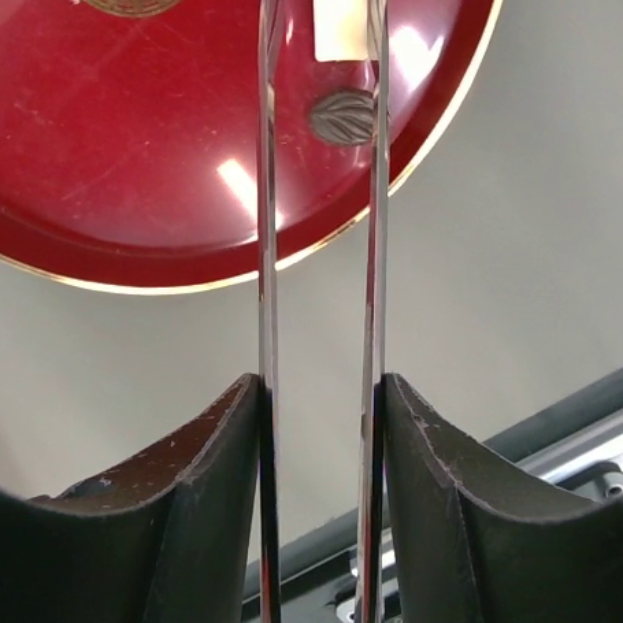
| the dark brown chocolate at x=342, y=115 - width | 2.9 centimetres |
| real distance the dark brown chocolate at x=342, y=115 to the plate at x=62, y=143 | 12.9 centimetres |
